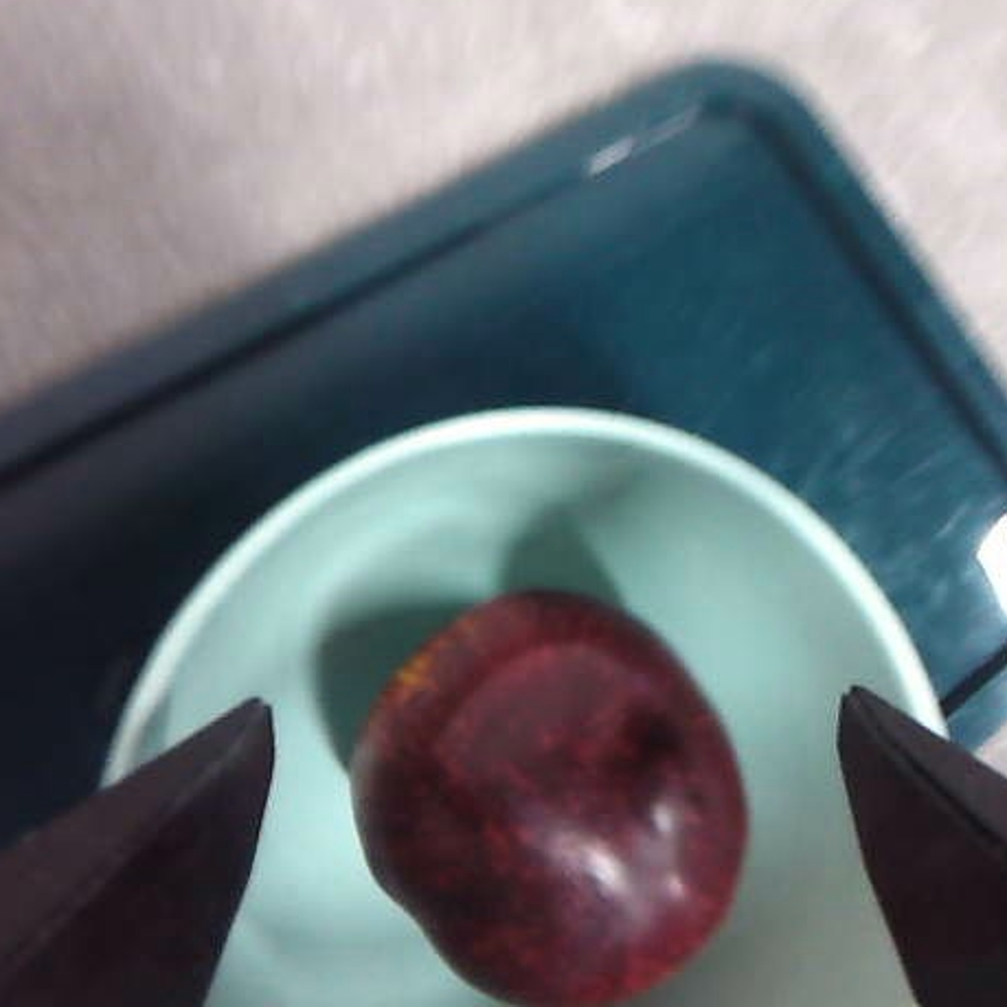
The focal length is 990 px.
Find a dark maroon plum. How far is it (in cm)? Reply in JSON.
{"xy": [551, 819], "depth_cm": 13.9}
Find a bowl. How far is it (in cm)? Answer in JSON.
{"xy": [624, 512], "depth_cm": 19.3}
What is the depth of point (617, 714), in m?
0.148
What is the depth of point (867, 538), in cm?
22.1
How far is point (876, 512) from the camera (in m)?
0.224
